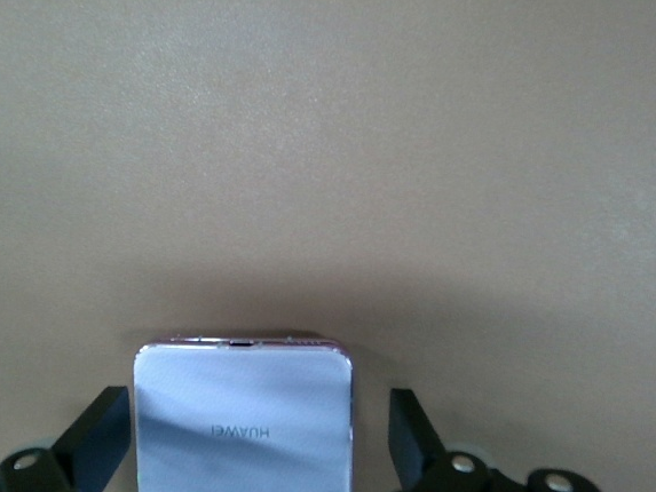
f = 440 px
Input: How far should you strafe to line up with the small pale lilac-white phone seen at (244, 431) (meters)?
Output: left: 0.005 meters
